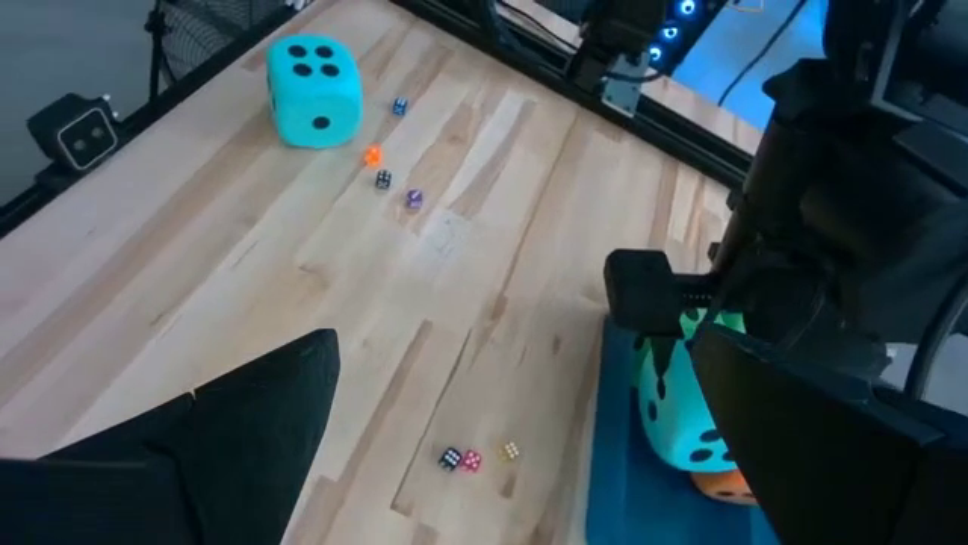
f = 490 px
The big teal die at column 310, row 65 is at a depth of 46 centimetres.
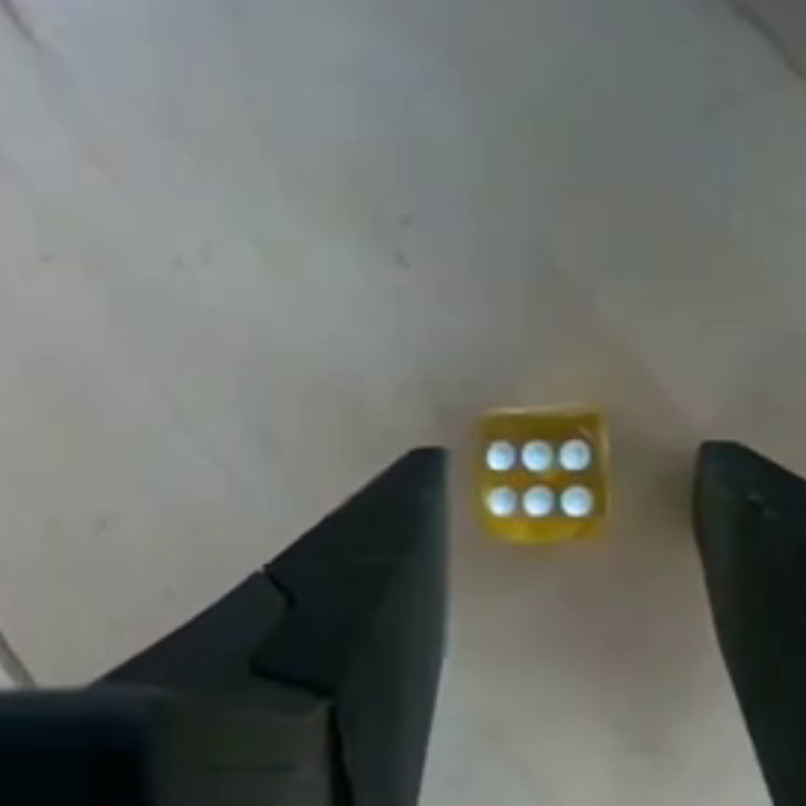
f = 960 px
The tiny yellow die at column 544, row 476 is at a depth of 10 centimetres.
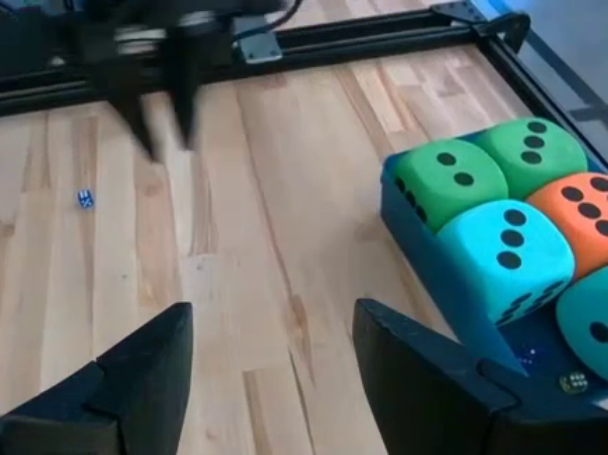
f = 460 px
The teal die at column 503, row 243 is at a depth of 35 centimetres.
